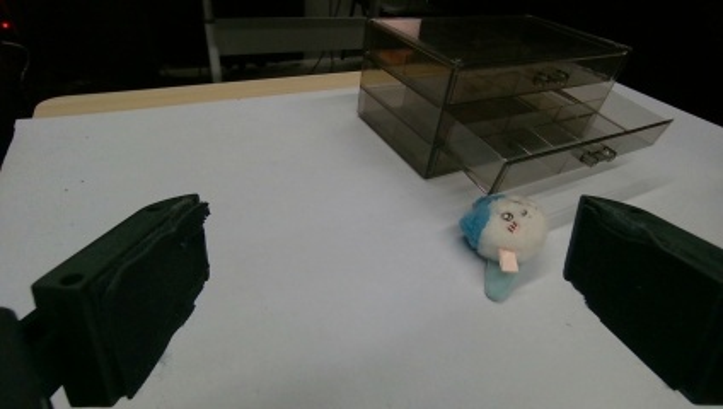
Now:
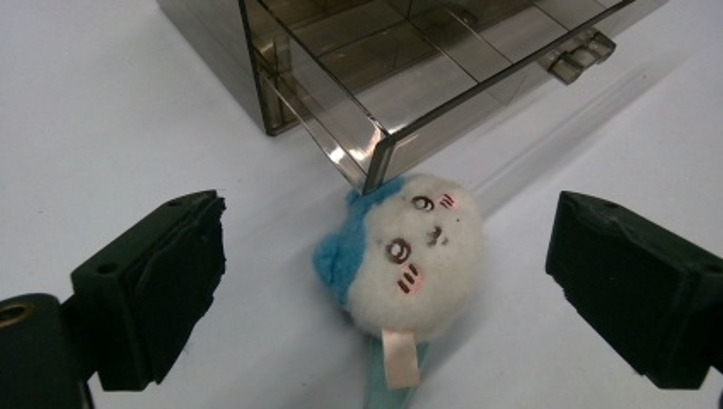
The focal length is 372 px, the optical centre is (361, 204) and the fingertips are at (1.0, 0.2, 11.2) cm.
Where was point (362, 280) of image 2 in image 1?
[489, 226]
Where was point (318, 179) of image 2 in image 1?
[454, 200]
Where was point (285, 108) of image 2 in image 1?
[439, 164]
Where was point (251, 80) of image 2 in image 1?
[429, 146]
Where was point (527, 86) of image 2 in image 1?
[569, 166]
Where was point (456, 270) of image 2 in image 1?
[535, 228]
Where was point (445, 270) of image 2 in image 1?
[531, 226]
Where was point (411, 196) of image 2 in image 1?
[511, 200]
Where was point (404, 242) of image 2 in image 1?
[510, 213]
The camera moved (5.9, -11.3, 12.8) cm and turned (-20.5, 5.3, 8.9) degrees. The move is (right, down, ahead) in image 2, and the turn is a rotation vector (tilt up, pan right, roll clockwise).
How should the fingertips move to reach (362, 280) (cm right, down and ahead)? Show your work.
In image 1: (489, 226)
Lens distortion: small
With the camera's turn undone = (489, 226) rotated by (20.5, -5.3, -8.9) degrees = (448, 73)
Disparity in y = 73 − 280 = -207 px
Pixels from centre = 73 − 204 = -131 px
Depth = (focal length × move down − pixels from centre × move ahead) / disparity = (372 × (-11.3) − (-131) × 12.8) / (-207) = (-4203.6 − (-1676.8)) / (-207) = -2526.8 / (-207) = 12.2 cm
Right of the camera = (x − centre x) × depth / focal length = (362 − 361) × 12.2 / 372 = 0.0 cm
Down from the camera = (y − centre y) × depth / focal length = (280 − 204) × 12.2 / 372 = 2.5 cm
From the fingertips = (right, down, depth) − fingertips = (0.0, 2.5, 12.2) − (1.0, 0.2, 11.2) = (-1.0, 2.3, 1.0) cm
Between the fingers? no
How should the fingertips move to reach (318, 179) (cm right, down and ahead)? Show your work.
In image 1: (454, 200)
Lens distortion: small
With the camera's turn undone = (454, 200) rotated by (20.5, -5.3, -8.9) degrees = (411, 49)
Disparity in y = 49 − 179 = -130 px
Pixels from centre = 49 − 204 = -155 px
Depth = (focal length × move down − pixels from centre × move ahead) / disparity = (372 × (-11.3) − (-155) × 12.8) / (-130) = (-4203.6 − (-1984)) / (-130) = -2219.6 / (-130) = 17.1 cm
Right of the camera = (x − centre x) × depth / focal length = (318 − 361) × 17.1 / 372 = -2.0 cm
Down from the camera = (y − centre y) × depth / focal length = (179 − 204) × 17.1 / 372 = -1.1 cm
From the fingertips = (right, down, depth) − fingertips = (-2.0, -1.1, 17.1) − (1.0, 0.2, 11.2) = (-3.0, -1.3, 5.9) cm
Between the fingers? no
